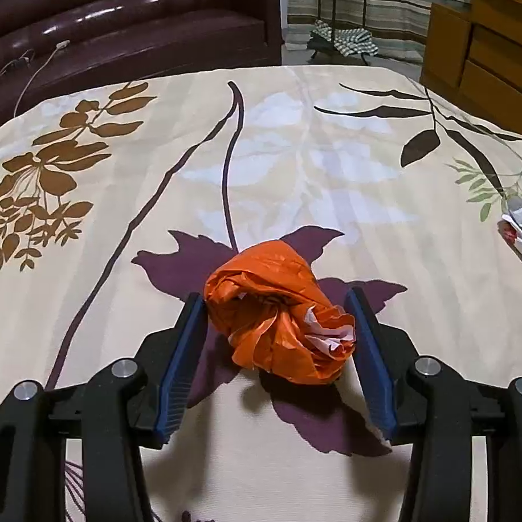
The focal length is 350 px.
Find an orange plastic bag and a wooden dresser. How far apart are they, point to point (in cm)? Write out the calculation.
Orange plastic bag: at (268, 302), depth: about 11.1 cm
Wooden dresser: at (518, 63), depth: about 107.4 cm
Offset across the image: about 118.4 cm
Depth offset = 107.4 - 11.1 = 96.3 cm
Total distance = sqrt(offset across the image^2 + depth offset^2) = sqrt(118.4^2 + 96.3^2) = 152.6 cm
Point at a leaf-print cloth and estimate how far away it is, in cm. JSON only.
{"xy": [378, 182], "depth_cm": 22.0}
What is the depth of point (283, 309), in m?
0.108
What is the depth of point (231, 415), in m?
0.119
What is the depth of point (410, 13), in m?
1.768
